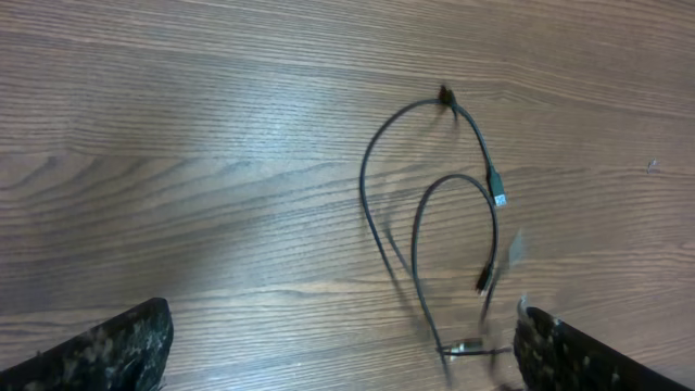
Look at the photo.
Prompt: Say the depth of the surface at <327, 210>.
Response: Approx. 0.355 m

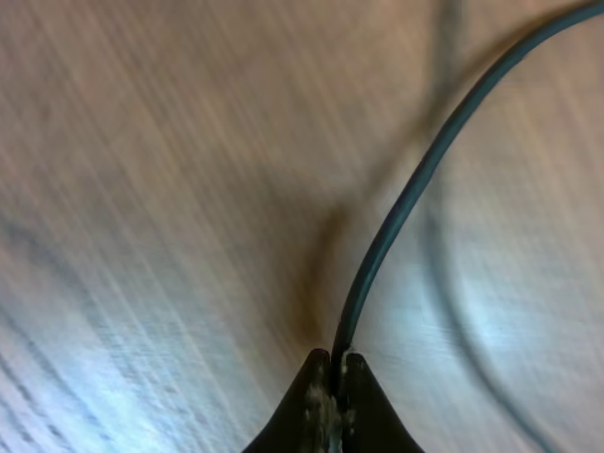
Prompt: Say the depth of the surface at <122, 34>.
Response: Approx. 0.106 m

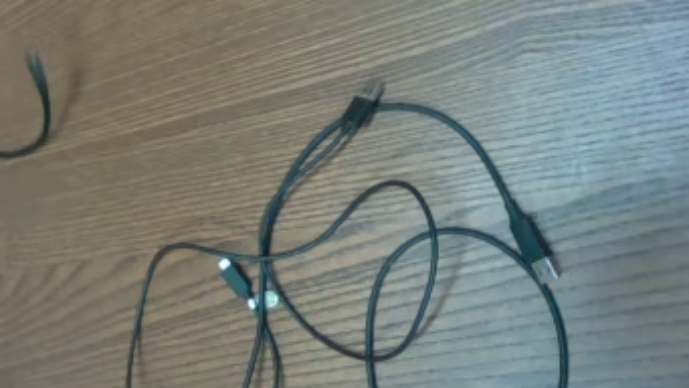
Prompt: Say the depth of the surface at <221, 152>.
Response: Approx. 0.461 m

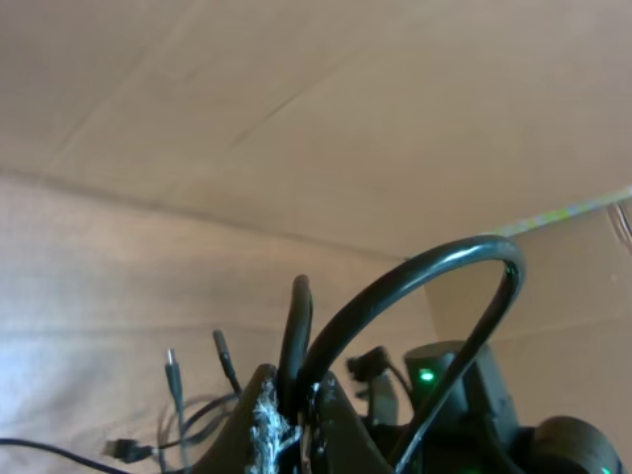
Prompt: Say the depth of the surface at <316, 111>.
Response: Approx. 0.453 m

